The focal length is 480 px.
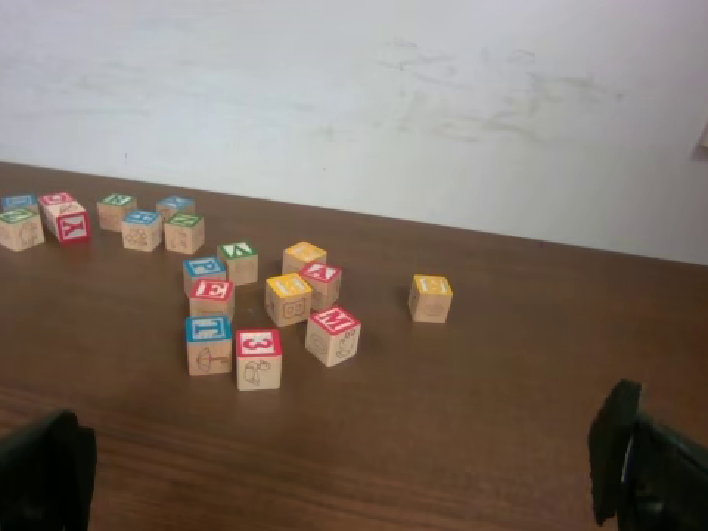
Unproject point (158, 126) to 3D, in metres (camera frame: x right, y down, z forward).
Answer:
(-0.249, -0.177, 0.590)

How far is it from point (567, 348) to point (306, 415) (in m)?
0.247

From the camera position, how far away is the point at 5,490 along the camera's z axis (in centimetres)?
6.4

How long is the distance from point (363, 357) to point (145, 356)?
6.57 inches

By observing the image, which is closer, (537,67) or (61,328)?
(61,328)

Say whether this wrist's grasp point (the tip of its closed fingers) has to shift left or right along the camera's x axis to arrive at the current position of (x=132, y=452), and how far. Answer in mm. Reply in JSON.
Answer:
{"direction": "left", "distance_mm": 125}

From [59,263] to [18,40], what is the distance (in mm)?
321

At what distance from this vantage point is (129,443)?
11.05 inches

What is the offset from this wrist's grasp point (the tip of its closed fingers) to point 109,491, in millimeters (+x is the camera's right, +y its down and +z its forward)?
(-127, 90, 158)

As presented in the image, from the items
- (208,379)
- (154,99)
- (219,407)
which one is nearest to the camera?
(219,407)

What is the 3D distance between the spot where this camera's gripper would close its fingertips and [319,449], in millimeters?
221

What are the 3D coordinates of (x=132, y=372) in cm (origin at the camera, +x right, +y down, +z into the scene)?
(-15.9, 7.6, 33.1)

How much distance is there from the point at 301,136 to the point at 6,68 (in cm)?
38.3

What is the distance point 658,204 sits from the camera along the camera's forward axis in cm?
59.2

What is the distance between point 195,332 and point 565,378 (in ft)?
0.959

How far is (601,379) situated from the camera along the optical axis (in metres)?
0.401

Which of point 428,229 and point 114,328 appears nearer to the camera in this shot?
point 114,328

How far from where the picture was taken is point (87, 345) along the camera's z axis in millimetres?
346

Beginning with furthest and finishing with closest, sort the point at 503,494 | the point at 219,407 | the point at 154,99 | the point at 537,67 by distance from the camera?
the point at 154,99
the point at 537,67
the point at 219,407
the point at 503,494

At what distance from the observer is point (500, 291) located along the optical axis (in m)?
0.503

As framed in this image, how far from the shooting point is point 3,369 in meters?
0.314

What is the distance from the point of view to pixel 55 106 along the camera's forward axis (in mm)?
586

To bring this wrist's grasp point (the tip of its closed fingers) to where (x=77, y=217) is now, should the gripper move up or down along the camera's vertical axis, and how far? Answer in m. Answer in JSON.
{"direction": "up", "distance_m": 0.083}

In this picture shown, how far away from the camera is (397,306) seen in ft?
1.488

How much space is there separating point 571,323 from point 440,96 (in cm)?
28.1

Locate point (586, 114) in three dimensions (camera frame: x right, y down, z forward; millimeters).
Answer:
(257, -168, 547)

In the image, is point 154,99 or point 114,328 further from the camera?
point 154,99
